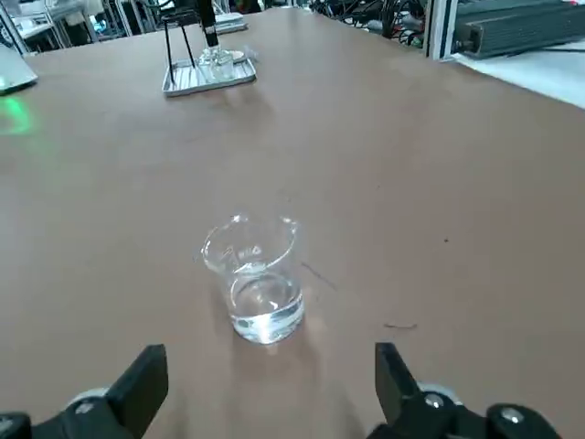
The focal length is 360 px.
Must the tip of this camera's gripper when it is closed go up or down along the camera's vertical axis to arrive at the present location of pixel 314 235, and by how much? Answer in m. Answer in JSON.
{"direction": "up", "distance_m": 0.041}

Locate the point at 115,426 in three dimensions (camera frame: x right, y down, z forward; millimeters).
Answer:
(-41, 48, 81)

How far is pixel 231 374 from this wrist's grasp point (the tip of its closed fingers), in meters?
0.09

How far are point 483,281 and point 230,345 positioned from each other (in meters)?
0.19

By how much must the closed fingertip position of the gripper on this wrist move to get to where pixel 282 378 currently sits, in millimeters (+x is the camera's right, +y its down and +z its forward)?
(2, 43, 64)

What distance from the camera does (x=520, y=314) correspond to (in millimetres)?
234

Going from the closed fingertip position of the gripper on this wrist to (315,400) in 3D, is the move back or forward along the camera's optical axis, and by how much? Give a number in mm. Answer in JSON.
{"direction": "forward", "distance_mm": 50}

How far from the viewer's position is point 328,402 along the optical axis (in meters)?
0.20

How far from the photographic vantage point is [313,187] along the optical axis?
0.39 metres

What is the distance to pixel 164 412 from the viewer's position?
0.690 ft

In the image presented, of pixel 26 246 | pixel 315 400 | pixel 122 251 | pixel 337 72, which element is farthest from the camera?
pixel 337 72

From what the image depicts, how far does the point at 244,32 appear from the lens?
1.22m

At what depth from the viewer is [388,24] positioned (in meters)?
0.92

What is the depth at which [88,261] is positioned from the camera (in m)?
0.33

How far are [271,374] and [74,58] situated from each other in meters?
1.45

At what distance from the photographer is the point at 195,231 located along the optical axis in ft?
1.15

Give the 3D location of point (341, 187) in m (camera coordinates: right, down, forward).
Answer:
(0.051, -0.036, 0.381)

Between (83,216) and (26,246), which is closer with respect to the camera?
(26,246)

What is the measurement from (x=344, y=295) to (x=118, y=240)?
0.771 ft

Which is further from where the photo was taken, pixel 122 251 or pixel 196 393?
pixel 122 251

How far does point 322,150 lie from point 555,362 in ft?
1.06

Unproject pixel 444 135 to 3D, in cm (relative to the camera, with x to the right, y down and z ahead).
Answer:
(19.2, -10.8, 44.8)

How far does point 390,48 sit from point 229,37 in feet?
2.03

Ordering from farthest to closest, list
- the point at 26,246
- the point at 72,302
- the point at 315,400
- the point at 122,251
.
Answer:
the point at 26,246 > the point at 122,251 > the point at 72,302 > the point at 315,400

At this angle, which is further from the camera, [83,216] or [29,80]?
[29,80]

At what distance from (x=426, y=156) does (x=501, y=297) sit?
0.21m

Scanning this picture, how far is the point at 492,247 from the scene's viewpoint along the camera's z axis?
285 millimetres
